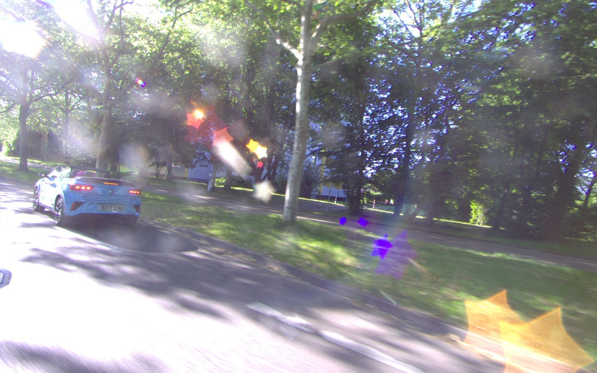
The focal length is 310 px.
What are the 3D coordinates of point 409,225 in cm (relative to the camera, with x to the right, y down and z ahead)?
(601, 162, 1674)

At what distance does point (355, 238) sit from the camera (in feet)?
32.6

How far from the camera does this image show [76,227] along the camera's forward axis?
7491 millimetres

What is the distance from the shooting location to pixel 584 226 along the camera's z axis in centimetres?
2302

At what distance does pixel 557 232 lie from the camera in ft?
48.8

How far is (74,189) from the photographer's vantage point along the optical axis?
6.95m

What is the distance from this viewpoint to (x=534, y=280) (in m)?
6.98

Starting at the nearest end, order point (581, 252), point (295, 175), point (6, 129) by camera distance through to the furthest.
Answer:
1. point (295, 175)
2. point (581, 252)
3. point (6, 129)

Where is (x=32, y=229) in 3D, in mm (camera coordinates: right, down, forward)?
(-5860, 722, 6724)

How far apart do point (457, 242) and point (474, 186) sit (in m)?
4.20

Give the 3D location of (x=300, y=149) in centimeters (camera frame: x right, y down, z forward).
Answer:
(4, -140, 976)

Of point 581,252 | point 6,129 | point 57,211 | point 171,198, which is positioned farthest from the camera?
point 6,129

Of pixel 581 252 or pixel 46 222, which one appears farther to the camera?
pixel 581 252

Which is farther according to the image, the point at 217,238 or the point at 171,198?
the point at 171,198

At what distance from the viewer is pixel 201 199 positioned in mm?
18283

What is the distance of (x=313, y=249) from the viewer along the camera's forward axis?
7414 millimetres

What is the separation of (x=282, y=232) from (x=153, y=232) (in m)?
3.64

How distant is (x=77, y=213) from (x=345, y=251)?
632 centimetres

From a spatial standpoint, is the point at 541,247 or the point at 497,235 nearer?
the point at 541,247

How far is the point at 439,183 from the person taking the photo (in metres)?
14.8

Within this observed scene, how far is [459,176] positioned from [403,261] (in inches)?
360

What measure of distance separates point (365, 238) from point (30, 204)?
1130 cm

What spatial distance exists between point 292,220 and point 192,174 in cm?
3922
